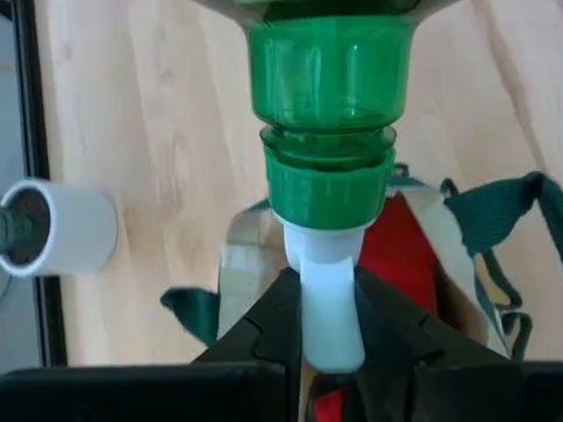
depth at the spot at (x=442, y=58): 293 millimeters
Euclidean the spot at (x=69, y=130)–the spot at (x=150, y=239): 193 millimeters
camera-to-spot at (x=373, y=279) distance: 94 millimeters
the spot at (x=69, y=130) depth estimate: 464 millimeters
z offset the spot at (x=150, y=239) from the spot at (x=366, y=375): 308 millimeters
the spot at (x=131, y=161) distance from lens: 415 millimeters
spatial distance the spot at (x=442, y=58) to the spot at (x=366, y=375): 283 millimeters
